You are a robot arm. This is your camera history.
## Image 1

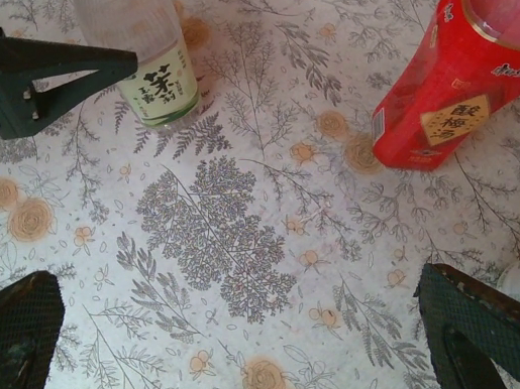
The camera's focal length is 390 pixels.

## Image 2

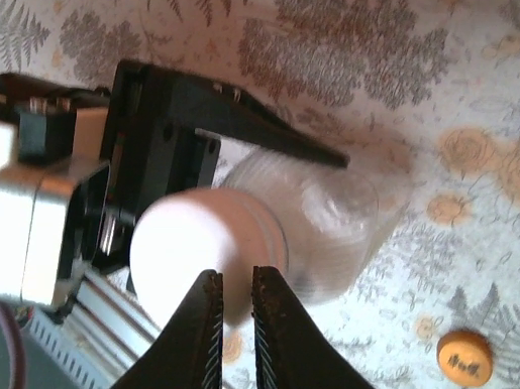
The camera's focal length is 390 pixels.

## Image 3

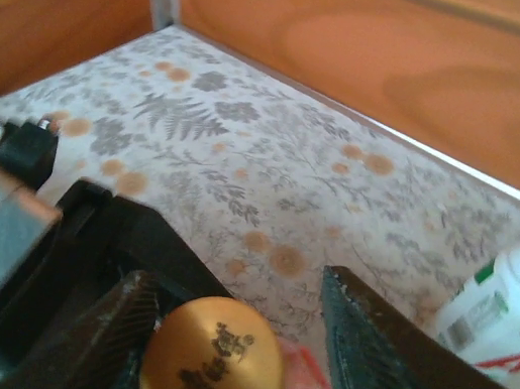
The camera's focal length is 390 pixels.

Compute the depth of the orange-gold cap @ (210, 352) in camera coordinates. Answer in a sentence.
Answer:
It's 7.6 cm away.
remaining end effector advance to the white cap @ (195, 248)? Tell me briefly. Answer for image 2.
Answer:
Close to 0.8 cm.
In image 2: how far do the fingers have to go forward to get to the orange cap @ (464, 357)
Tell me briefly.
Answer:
About 8.6 cm along the axis.
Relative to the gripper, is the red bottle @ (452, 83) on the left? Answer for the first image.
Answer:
no
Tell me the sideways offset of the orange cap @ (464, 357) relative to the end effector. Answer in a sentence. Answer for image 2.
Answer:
I'd say 14.0 cm to the right.
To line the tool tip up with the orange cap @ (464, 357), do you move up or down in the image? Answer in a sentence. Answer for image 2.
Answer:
I'd say down.
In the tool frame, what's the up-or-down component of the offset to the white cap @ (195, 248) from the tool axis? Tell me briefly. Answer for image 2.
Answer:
Looks like 0.6 cm up.
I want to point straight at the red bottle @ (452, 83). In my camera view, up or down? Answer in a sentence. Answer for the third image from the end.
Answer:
Camera frame says up.
